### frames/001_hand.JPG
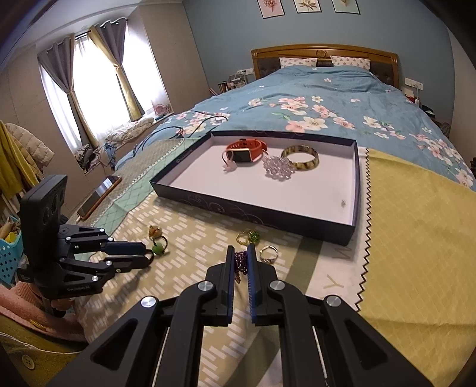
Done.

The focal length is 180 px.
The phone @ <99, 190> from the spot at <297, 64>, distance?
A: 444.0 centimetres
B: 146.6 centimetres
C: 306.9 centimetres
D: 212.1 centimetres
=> D
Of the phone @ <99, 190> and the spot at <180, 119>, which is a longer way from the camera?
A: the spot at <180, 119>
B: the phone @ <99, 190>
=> A
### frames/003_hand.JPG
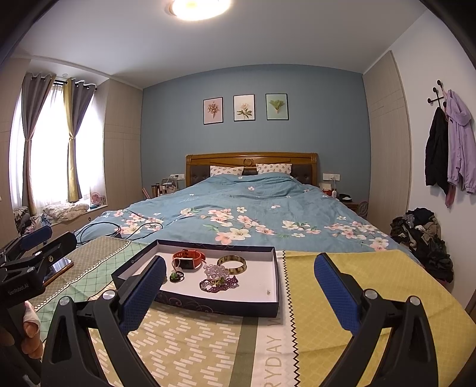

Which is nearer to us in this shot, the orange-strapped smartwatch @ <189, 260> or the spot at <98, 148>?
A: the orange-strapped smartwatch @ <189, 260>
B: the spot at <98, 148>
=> A
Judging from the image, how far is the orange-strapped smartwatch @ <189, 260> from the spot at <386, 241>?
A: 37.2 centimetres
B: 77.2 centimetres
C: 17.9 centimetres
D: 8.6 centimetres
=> B
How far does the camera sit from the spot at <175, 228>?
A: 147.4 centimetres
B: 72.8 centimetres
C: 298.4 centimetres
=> B
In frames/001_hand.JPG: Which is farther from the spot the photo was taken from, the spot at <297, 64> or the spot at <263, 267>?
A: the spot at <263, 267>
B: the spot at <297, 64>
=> B
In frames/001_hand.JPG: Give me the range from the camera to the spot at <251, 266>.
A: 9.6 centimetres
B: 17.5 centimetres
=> A
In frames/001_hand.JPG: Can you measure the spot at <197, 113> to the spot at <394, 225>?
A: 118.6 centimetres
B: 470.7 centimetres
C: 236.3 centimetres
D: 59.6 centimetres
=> A
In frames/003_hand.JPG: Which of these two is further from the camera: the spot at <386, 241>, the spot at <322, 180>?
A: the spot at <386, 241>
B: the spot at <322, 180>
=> B
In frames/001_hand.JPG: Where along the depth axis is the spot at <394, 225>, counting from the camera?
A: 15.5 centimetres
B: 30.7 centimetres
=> A
